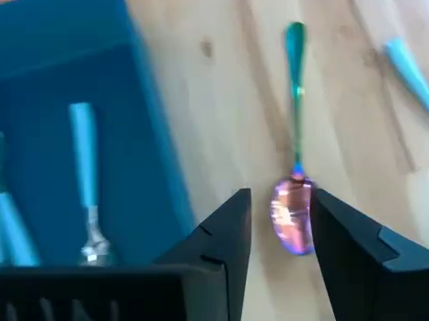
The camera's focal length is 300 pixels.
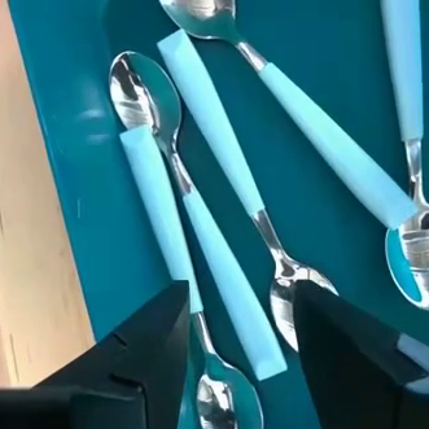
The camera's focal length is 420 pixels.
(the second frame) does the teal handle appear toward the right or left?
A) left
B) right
B) right
